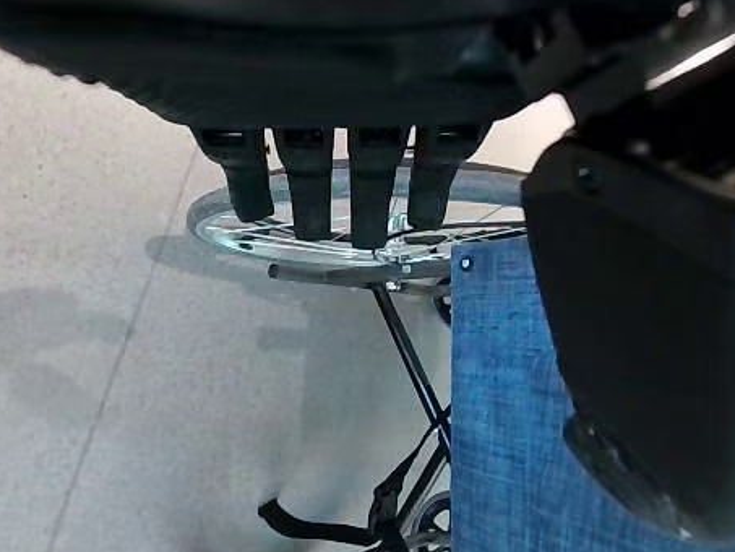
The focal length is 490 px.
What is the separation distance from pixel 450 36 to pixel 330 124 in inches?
0.88

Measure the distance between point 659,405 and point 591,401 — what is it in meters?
0.016

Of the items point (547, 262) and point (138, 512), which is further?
point (138, 512)

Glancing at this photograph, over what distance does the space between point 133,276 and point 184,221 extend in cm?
8.6

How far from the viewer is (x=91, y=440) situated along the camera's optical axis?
1.789ft

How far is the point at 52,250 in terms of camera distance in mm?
524

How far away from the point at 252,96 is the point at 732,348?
71 millimetres

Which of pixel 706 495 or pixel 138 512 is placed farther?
pixel 138 512

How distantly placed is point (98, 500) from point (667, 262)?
0.651 metres

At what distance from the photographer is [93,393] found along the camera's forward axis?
0.547 meters

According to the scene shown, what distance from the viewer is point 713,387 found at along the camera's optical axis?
67 millimetres

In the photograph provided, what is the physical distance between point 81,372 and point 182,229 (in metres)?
0.197

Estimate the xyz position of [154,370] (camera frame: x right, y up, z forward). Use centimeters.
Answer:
(-25.4, -11.3, 57.4)

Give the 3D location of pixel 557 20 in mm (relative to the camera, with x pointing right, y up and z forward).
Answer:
(24, 33, 66)

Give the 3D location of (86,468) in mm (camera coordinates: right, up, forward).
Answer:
(-320, -219, 542)

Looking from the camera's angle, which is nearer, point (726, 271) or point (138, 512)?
point (726, 271)

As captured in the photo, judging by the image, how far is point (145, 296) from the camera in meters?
0.566

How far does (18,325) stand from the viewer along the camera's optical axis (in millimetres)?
513

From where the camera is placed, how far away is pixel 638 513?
0.098m

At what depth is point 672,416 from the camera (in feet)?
0.219

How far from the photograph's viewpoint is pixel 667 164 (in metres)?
0.062
